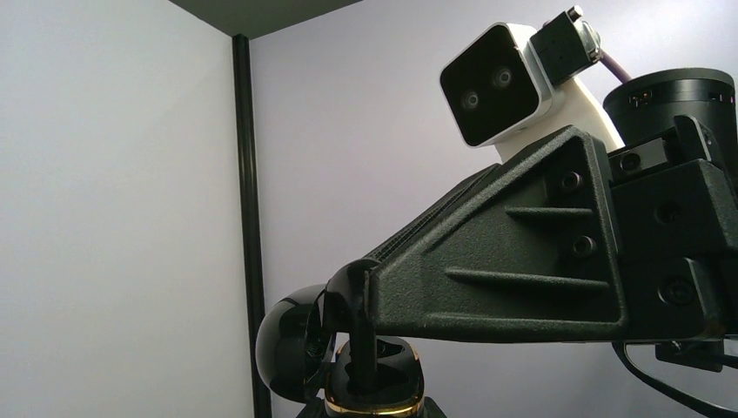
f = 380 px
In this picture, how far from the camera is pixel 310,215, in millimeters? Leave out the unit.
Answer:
840
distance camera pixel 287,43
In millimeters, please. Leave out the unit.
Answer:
861
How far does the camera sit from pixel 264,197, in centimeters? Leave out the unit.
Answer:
89.3
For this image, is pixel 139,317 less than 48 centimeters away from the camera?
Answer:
No
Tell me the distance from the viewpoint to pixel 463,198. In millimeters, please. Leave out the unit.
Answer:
115
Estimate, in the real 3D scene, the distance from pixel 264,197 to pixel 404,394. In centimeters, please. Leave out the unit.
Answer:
84.9
